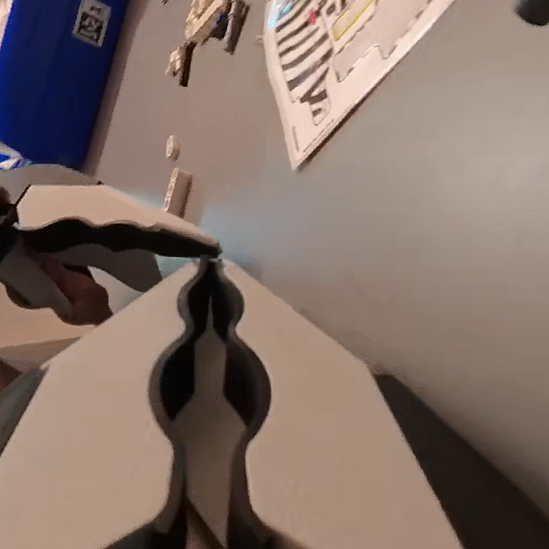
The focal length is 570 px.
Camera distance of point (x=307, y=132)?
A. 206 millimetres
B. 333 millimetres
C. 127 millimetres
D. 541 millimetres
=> A. 206 millimetres
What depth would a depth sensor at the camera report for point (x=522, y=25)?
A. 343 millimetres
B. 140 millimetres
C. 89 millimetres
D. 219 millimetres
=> B. 140 millimetres
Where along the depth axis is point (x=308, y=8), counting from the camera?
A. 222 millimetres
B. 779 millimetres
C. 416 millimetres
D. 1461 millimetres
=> A. 222 millimetres
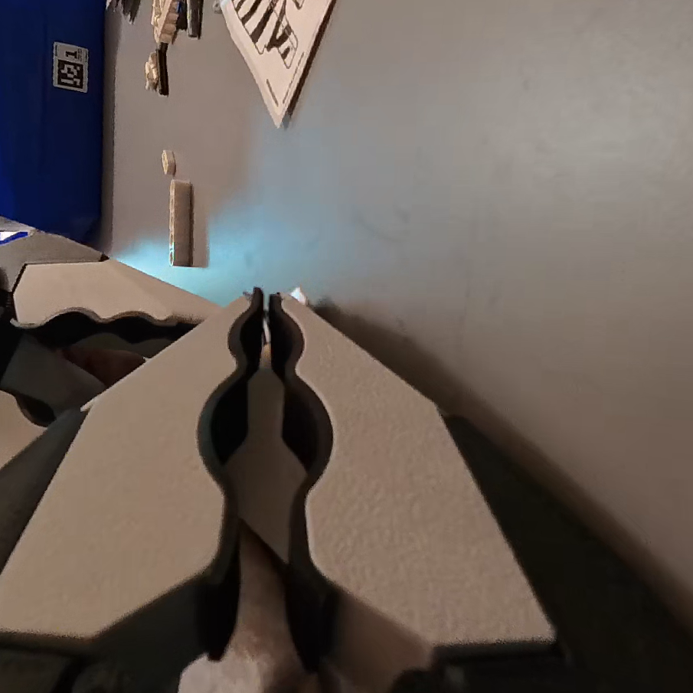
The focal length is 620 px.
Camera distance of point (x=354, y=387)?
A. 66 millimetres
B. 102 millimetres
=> B. 102 millimetres
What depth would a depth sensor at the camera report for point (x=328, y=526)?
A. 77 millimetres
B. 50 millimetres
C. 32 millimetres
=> A. 77 millimetres
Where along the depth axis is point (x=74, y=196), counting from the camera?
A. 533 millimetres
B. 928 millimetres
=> A. 533 millimetres
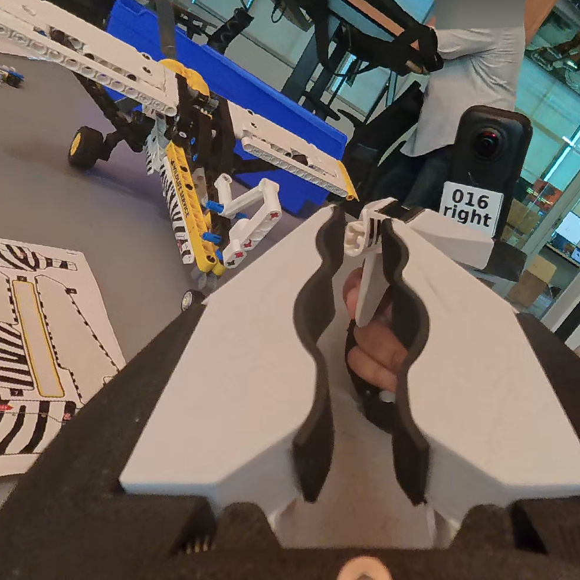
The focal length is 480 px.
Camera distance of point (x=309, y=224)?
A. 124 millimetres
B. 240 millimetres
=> A. 124 millimetres
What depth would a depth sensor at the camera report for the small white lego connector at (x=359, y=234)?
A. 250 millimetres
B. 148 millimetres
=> B. 148 millimetres
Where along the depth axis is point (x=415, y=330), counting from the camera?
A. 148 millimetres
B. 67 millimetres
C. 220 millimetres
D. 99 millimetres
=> D. 99 millimetres
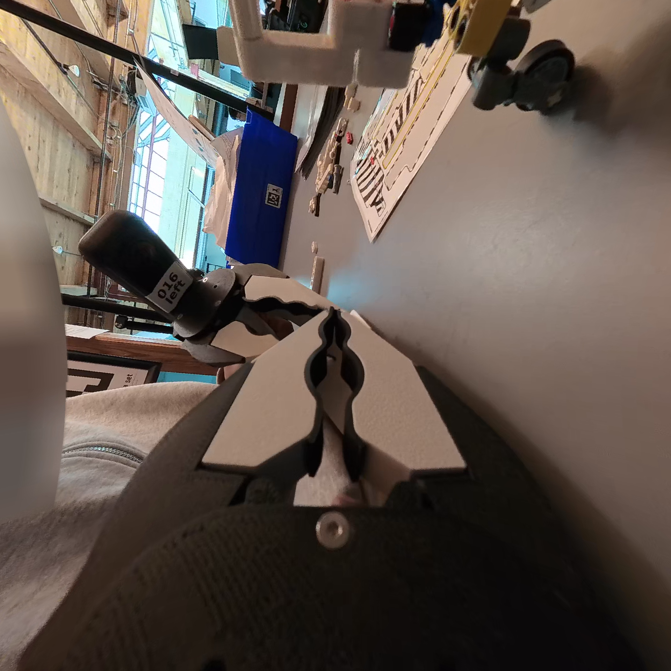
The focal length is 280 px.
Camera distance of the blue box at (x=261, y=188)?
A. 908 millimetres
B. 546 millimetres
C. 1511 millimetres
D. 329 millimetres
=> B. 546 millimetres
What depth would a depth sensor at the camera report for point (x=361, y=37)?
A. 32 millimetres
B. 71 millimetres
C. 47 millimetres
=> B. 71 millimetres
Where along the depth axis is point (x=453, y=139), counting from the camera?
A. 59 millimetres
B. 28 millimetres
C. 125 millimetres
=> C. 125 millimetres
